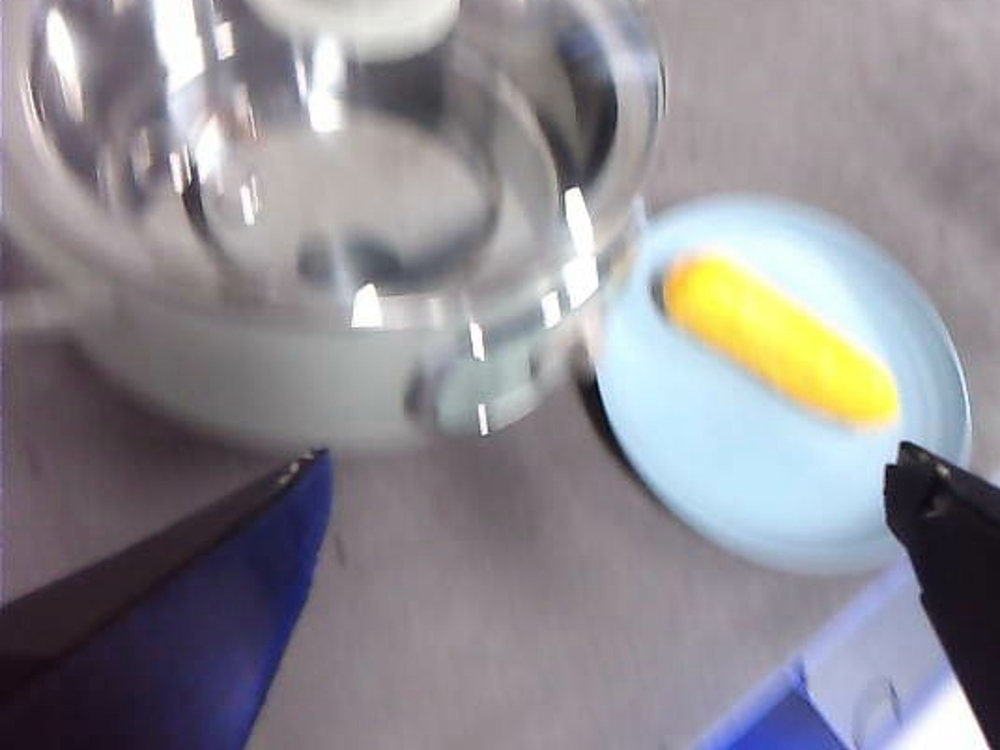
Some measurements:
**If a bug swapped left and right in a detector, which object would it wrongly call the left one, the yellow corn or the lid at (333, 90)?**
The yellow corn

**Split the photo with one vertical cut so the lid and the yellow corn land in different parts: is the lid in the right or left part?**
Left

